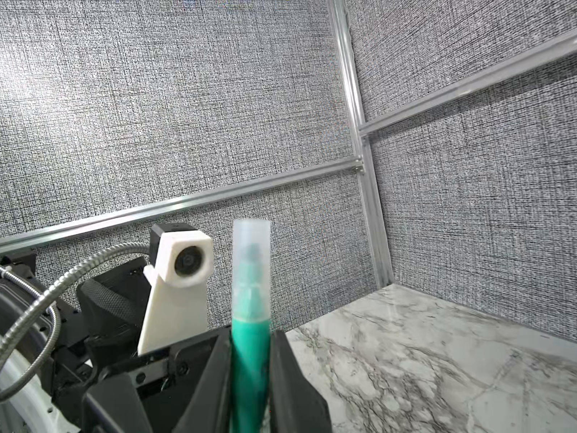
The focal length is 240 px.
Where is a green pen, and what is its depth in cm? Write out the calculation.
Pixel: (252, 230)
Edge pixels: (232, 326), (269, 326)
Size in pixels = 269 - 232 = 37 px
True size: about 1.4 cm
Depth = focal length * true size / size in pixels = 240 * 1.4 / 37 = 9.1 cm
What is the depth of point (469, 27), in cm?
49.4
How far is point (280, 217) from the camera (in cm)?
73.2
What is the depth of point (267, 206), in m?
0.718
